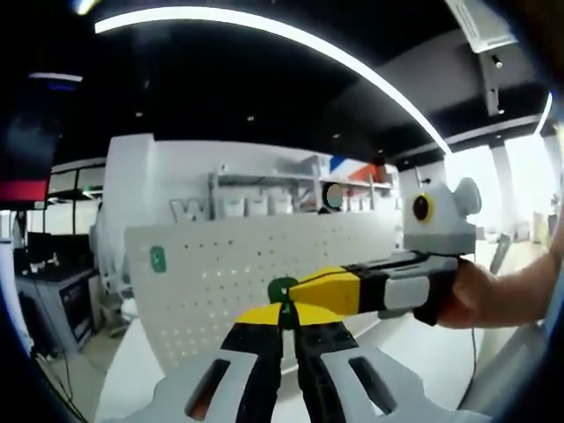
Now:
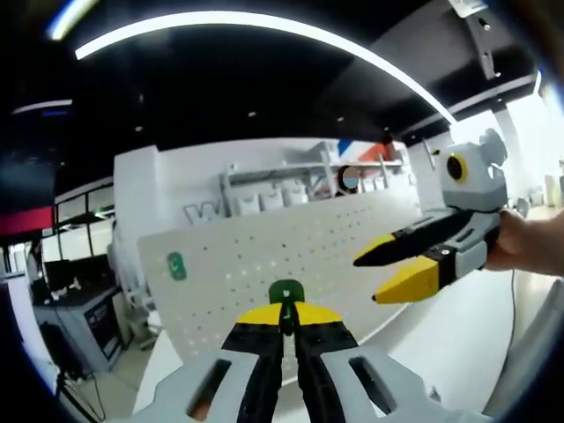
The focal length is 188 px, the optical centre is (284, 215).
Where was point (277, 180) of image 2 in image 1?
[264, 186]
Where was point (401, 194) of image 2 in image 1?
[385, 217]
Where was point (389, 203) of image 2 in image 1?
[372, 224]
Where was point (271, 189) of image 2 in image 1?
[258, 194]
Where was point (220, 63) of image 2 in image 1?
[229, 63]
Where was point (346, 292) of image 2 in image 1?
hidden
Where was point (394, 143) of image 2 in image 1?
[386, 166]
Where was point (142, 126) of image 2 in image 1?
[143, 112]
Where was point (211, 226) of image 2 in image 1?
[196, 226]
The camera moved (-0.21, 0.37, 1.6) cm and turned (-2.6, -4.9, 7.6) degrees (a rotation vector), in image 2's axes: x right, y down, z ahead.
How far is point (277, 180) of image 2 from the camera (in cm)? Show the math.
Match in image 1: (264, 186)
Lens distortion: small
Corrected for the turn = (264, 186) rotated by (2.6, 4.9, -7.6) degrees = (276, 179)
Parallax in x = 276 - 277 = -1 px, too small to triangulate
Depth ≈ 300.7 cm
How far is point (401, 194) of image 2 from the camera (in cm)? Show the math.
Match in image 1: (385, 217)
Lens distortion: too large to triangulate
Depth ≈ 47.3 cm
